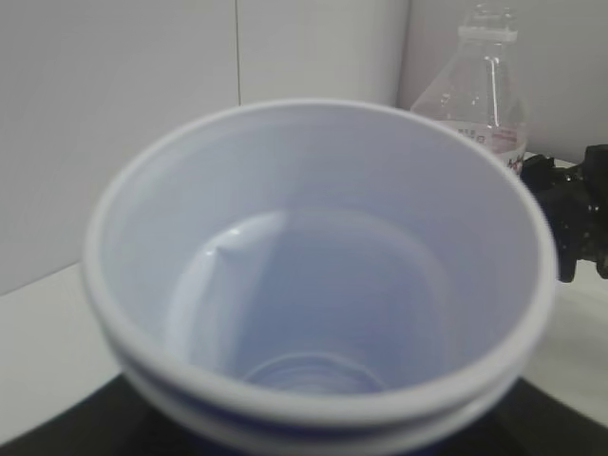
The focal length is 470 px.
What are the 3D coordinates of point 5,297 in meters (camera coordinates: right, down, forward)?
(-0.229, 0.065, 0.362)

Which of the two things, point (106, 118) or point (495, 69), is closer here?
point (495, 69)

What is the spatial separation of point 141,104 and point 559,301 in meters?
0.392

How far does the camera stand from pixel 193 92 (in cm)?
45.0

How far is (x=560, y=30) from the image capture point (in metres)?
0.636

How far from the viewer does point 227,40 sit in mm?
462

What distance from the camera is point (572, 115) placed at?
66.2 centimetres

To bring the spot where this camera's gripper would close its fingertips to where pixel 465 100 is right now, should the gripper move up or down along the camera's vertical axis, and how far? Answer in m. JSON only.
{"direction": "up", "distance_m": 0.083}

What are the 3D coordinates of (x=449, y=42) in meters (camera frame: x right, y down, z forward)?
(0.222, -0.259, 0.717)

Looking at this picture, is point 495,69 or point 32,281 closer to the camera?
point 495,69

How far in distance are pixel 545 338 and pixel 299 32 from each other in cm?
40.2

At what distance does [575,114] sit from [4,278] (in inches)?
27.69

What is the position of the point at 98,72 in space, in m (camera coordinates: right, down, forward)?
(-0.162, -0.110, 0.371)

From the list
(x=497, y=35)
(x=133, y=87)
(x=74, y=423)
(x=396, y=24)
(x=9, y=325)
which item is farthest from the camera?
(x=396, y=24)

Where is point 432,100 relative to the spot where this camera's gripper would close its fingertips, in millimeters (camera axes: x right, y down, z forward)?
(58, -84, 99)

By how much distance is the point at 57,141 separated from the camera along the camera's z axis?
1.190ft

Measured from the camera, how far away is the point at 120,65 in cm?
38.3

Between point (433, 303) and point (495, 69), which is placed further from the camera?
point (495, 69)

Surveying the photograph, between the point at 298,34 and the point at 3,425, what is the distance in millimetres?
459

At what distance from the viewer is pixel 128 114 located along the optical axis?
0.403 metres

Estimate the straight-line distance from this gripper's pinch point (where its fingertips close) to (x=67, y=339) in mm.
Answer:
267

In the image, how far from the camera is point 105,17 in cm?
36.1

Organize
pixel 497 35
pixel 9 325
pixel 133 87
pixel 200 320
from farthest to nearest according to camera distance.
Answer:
pixel 133 87
pixel 9 325
pixel 497 35
pixel 200 320

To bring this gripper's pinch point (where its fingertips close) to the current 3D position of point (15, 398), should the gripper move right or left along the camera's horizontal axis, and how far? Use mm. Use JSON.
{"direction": "left", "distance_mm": 174}

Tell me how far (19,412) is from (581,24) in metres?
0.728

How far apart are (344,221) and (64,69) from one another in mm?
318

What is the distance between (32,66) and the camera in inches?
13.06
